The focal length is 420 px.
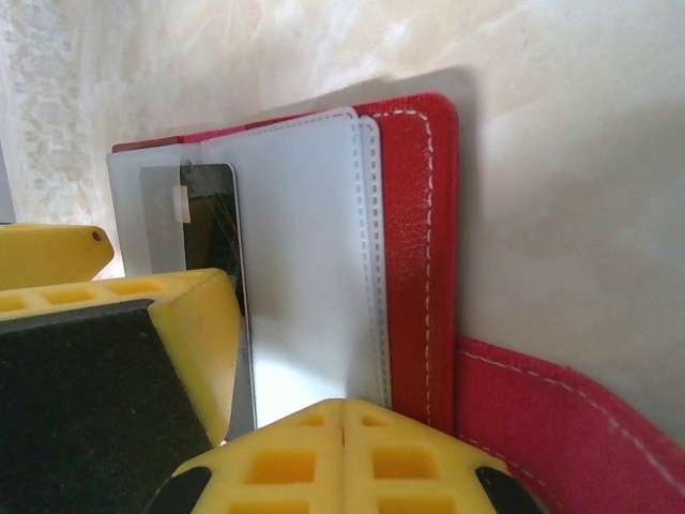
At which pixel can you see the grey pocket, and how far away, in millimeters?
(305, 268), 93 millimeters

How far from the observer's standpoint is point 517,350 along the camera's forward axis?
68 mm

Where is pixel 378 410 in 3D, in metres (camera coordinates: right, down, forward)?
(0.007, 0.029, 0.083)

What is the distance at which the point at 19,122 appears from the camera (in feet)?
1.174

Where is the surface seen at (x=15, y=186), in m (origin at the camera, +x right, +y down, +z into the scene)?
(-0.338, -0.077, 0.430)

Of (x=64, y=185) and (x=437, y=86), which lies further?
(x=64, y=185)

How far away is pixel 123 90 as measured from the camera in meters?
0.174

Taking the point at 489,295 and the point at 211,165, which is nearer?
the point at 489,295

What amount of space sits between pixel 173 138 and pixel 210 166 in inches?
1.26

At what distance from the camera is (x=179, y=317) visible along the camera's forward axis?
7.8 cm

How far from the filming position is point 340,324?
89mm

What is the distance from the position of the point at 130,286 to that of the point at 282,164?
0.134ft

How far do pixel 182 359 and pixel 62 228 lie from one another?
122 millimetres

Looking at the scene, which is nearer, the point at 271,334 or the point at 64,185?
the point at 271,334

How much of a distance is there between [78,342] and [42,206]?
35.1 centimetres

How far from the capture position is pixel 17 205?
1.435 feet

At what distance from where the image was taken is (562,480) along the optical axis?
6.5 centimetres

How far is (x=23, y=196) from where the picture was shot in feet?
1.332
